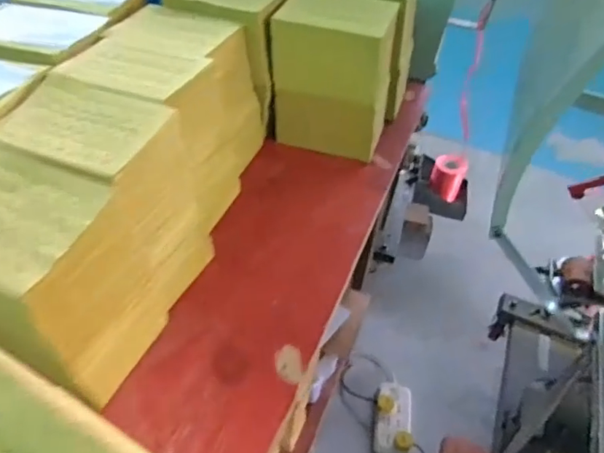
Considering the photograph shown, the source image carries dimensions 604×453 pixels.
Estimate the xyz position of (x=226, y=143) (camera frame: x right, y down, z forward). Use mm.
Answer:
(-103, -114, 671)

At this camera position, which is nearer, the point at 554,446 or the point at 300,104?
the point at 300,104

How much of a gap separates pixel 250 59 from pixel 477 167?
4.077 feet

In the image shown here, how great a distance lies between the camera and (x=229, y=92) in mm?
654

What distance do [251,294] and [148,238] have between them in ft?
0.519

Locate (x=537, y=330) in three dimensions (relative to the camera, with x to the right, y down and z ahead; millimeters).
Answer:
(659, 291, 1401)

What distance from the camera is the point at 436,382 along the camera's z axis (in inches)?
60.53

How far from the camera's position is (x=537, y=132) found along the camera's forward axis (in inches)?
26.33

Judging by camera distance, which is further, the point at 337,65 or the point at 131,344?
the point at 337,65

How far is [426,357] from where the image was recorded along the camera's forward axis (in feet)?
5.576

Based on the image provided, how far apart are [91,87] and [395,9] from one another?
1.457ft

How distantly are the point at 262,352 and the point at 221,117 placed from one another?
1.007 feet

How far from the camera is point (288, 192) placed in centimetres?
73.9

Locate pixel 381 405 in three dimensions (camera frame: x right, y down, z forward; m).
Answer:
(0.224, 0.508, 1.405)

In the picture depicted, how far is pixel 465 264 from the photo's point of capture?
1.732 meters

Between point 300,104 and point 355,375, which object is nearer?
point 300,104

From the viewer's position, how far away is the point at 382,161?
0.810m

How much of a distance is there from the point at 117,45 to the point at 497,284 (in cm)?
143.2

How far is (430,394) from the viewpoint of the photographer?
1509 mm

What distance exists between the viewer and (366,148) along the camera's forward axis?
30.71 inches

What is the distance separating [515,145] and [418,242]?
110.3cm

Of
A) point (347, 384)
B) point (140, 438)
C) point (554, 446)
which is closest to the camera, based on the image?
point (140, 438)

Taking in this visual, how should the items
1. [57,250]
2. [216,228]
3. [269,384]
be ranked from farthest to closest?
[216,228]
[269,384]
[57,250]
